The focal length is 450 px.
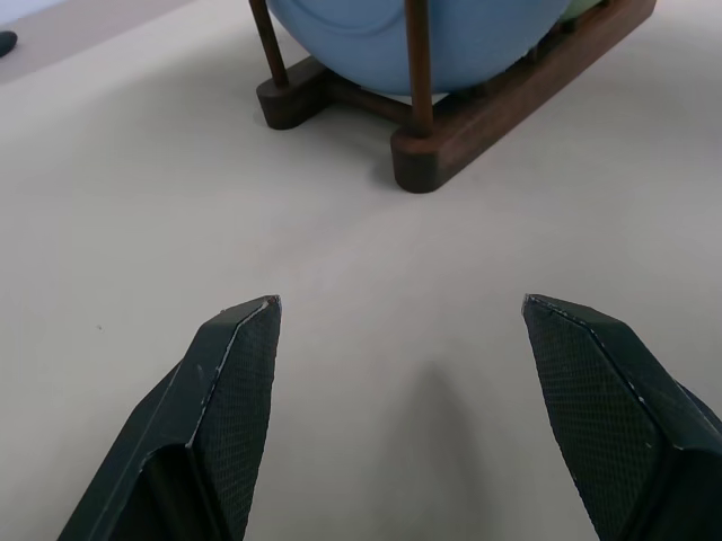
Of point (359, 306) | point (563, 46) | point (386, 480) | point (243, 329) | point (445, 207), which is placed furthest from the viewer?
point (563, 46)

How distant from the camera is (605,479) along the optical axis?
70mm

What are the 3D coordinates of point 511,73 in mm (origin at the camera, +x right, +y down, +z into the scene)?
(70, -93, 207)

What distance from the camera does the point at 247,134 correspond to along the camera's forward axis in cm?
23.7

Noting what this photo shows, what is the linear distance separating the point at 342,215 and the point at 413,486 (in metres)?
0.108

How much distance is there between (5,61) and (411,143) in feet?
1.382

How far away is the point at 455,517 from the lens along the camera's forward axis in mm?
99

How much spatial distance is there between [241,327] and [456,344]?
0.071m

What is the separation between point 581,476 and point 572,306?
0.032 meters

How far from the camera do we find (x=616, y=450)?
0.067 m

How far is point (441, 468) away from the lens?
4.22 inches

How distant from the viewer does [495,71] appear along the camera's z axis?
182mm

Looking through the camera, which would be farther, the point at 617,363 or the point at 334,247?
the point at 334,247

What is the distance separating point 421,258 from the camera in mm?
158

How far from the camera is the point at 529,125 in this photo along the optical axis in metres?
0.206

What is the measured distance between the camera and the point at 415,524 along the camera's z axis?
0.099m

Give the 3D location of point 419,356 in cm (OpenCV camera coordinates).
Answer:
(1.6, 2.4, 12.9)

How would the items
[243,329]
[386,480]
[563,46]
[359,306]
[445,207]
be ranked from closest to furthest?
[243,329], [386,480], [359,306], [445,207], [563,46]

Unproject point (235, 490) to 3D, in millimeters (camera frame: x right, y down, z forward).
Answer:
(-20, 34, 69)

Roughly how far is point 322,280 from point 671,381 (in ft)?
0.363

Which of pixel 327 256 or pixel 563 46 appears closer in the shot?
pixel 327 256

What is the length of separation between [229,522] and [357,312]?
8.3 cm

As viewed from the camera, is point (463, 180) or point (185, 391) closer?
point (185, 391)
